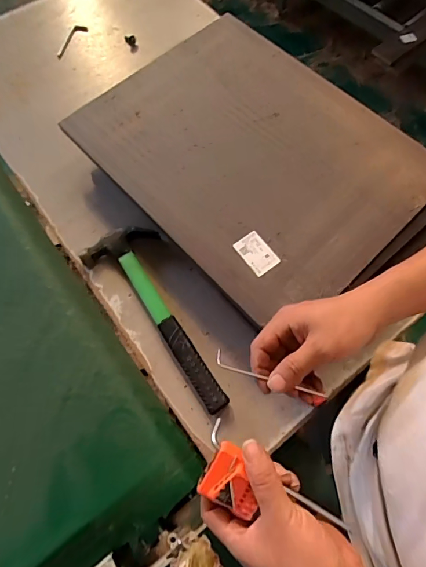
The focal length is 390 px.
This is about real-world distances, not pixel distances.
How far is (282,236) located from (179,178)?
18.1 cm

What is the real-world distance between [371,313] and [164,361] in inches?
12.43

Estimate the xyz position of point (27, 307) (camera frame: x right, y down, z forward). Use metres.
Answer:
(-0.274, 0.034, 0.572)

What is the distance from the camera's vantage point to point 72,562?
18.87 inches

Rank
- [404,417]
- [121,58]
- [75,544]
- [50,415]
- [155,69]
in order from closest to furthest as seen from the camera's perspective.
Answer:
1. [404,417]
2. [75,544]
3. [50,415]
4. [155,69]
5. [121,58]

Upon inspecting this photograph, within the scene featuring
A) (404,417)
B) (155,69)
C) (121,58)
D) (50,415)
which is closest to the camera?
(404,417)

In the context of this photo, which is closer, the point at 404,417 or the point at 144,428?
the point at 404,417

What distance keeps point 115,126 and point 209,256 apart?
0.275 metres

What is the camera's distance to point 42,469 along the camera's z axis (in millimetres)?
506

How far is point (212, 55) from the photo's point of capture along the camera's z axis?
64.7 cm

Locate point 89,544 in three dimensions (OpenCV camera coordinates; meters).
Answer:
(-0.146, 0.304, 0.484)

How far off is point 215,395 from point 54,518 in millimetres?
236

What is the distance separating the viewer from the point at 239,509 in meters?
0.366

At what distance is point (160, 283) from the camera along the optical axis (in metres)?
0.620

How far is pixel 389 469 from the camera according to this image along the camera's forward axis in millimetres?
374

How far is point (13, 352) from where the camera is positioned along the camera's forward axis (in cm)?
56.0

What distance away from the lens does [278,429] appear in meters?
0.554

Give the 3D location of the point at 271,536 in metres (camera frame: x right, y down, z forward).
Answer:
(0.049, 0.210, 0.345)

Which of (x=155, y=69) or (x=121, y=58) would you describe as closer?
(x=155, y=69)

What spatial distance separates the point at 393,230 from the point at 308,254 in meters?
0.132

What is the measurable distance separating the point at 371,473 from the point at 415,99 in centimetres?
170.4

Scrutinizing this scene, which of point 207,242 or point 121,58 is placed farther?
point 121,58

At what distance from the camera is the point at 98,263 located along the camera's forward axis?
62.5cm
